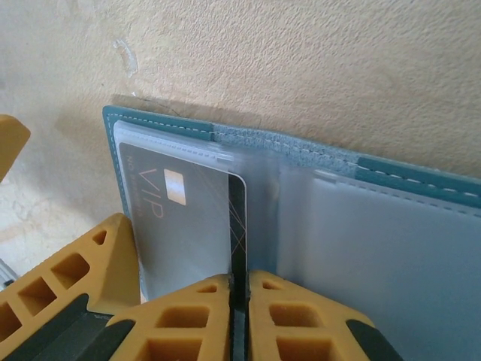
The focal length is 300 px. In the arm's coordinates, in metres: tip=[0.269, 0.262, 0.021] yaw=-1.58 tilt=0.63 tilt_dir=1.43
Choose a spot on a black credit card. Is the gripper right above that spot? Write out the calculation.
Black credit card: pixel (239, 226)
Where the gripper would land: (260, 266)
Gap right in the image ≈ -0.001 m
Gap up in the image ≈ 0.020 m
Image right, in the arm's axes = (cos(yaw), sin(yaw)) = (cos(-1.58), sin(-1.58)) = (-0.009, -1.000)
Image up, in the arm's axes = (-sin(yaw), cos(yaw)) = (1.000, -0.009)
Move = gap right × image right + gap up × image up = -0.001 × (-0.009, -1.000) + 0.020 × (1.000, -0.009) = (0.020, 0.001) m
New position = tip + move = (0.269, 0.262) + (0.020, 0.001) = (0.289, 0.263) m
Length of the move = √(0.020² + 0.001²) = 0.02002 m
Lined up (within 0.02 m)? 0.02002 ≥ 0.02, so no
